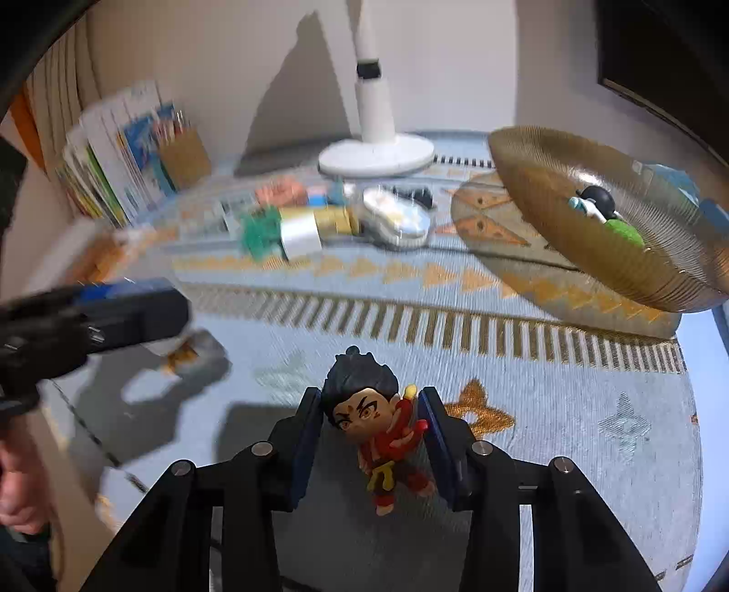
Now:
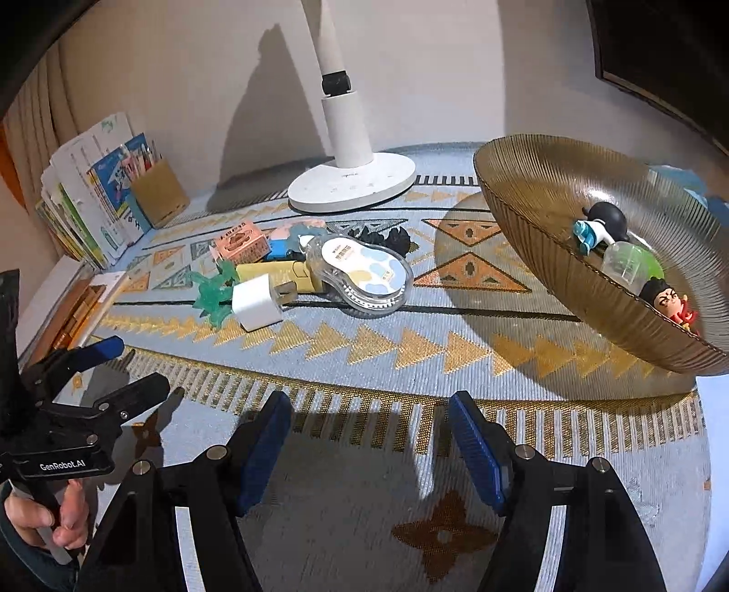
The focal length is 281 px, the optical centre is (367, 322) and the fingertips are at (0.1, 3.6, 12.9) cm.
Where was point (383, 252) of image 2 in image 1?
[413, 202]
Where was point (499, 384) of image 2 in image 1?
[506, 304]
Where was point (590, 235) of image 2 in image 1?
[581, 209]
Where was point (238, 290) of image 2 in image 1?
[285, 225]
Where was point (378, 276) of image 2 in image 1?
[410, 218]
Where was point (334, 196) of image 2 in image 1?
[362, 164]
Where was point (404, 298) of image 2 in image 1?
[427, 240]
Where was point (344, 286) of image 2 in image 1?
[381, 225]
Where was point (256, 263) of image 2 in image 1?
[297, 209]
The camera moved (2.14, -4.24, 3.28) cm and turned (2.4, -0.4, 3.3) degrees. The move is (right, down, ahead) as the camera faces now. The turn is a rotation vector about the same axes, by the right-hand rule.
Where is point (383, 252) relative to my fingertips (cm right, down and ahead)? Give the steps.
Match in image 1: (413, 202)
Lens distortion: too large to triangulate
Depth by eye ≈ 18.0 cm
Right of the camera = (x - centre x) · depth / focal length = (383 - 367) · 18.0 / 281 = 1.0 cm
Down from the camera = (y - centre y) · depth / focal length = (252 - 322) · 18.0 / 281 = -4.5 cm
From the fingertips = (right, down, depth) - fingertips = (1.0, -4.5, 18.0) - (0.1, 3.6, 12.9) = (0.9, -8.1, 5.1) cm
Would the fingertips close on that exact spot? no
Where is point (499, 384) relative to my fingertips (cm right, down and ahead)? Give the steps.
Match in image 1: (506, 304)
Lens distortion: too large to triangulate
Depth by eye ≈ 13.2 cm
Right of the camera ≈ 6.8 cm
Down from the camera ≈ 3.2 cm
From the fingertips = (right, down, depth) - fingertips = (6.8, 3.2, 13.2) - (0.1, 3.6, 12.9) = (6.7, -0.4, 0.3) cm
Would the fingertips close on that exact spot? no
